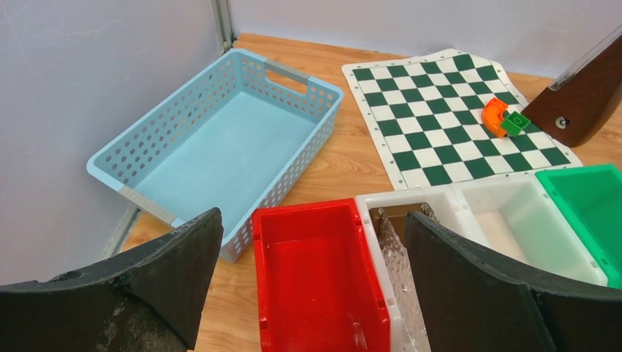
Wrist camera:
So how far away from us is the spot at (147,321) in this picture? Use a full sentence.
From where the picture was taken, the spot at (147,321) is about 8.1 cm away.

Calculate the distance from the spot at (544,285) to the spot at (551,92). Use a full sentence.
The actual distance between the spot at (544,285) and the spot at (551,92) is close to 61.0 cm.

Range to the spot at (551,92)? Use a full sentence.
The distance between the lens and the spot at (551,92) is 53.4 cm.

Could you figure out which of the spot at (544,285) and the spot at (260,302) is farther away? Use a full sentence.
Between the spot at (260,302) and the spot at (544,285), the one that lies farther from the camera is the spot at (260,302).

